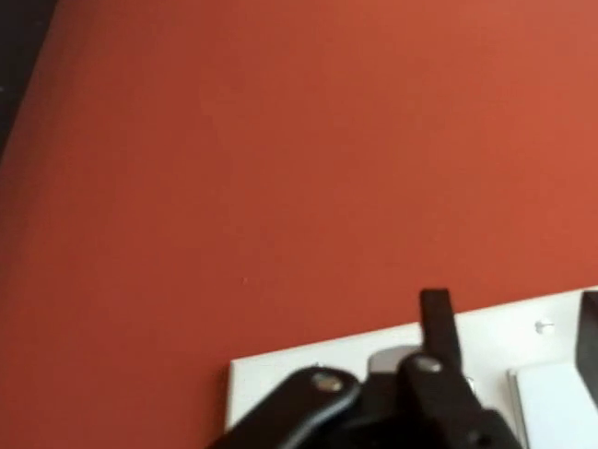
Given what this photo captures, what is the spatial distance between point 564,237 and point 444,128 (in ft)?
0.267

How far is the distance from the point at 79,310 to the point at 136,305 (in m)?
0.032

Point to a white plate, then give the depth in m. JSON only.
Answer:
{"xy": [498, 334], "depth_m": 0.248}

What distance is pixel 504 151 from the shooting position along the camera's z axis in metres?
0.289

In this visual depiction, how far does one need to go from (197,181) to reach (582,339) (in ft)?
0.776

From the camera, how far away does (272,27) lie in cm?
39.7

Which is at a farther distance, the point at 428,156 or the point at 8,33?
the point at 8,33

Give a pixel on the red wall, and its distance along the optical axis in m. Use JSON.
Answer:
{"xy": [392, 135], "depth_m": 0.319}

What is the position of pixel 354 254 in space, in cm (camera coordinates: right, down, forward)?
(2.4, 1.3, 29.6)

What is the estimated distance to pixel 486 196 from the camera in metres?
0.282

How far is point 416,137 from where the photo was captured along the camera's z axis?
0.314m

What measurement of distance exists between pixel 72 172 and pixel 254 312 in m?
0.157

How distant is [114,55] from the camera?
1.445 feet

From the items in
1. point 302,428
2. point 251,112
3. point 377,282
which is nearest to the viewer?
point 302,428

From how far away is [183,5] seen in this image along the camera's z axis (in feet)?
1.446

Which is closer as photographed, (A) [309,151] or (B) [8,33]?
(A) [309,151]

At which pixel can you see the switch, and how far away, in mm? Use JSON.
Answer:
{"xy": [567, 425], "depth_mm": 218}

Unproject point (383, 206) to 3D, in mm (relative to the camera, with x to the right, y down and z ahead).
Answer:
(38, -8, 301)

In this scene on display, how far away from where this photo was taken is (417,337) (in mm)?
264

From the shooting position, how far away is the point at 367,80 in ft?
1.132
